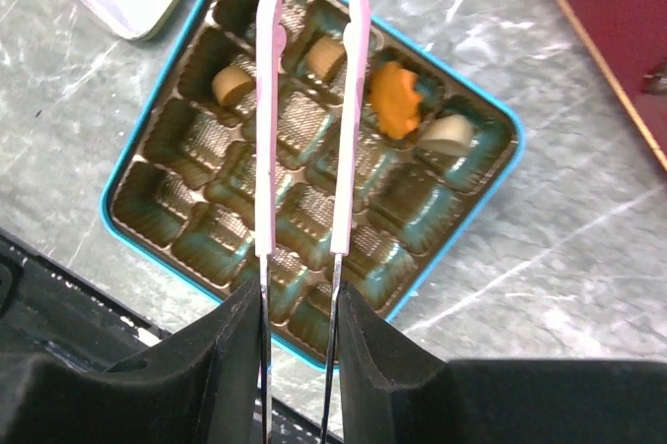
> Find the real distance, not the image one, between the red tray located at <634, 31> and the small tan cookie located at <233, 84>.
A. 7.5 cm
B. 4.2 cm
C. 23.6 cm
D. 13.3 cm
C.
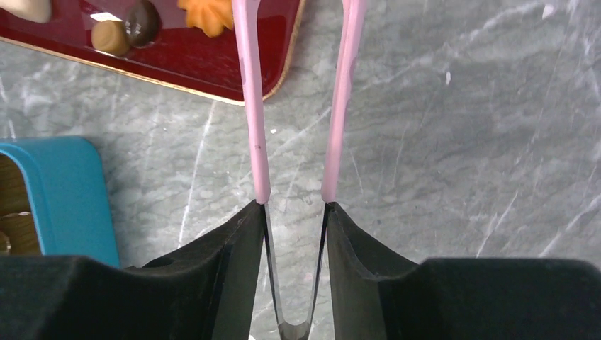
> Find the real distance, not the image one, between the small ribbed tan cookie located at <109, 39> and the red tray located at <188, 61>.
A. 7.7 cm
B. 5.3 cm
B.
